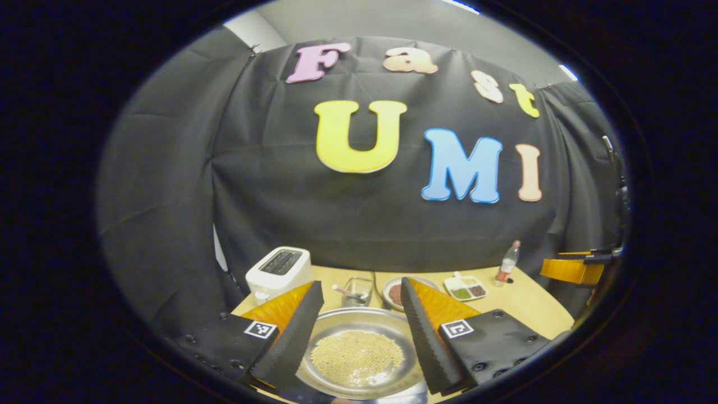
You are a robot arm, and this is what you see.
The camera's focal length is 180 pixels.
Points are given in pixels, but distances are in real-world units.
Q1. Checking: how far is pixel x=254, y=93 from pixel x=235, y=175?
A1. 0.305 meters

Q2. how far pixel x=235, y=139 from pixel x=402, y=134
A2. 0.483 meters

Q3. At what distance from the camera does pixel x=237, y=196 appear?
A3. 0.441 meters

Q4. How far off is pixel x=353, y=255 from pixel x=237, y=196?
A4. 0.386 meters

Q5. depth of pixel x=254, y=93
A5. 0.392 meters

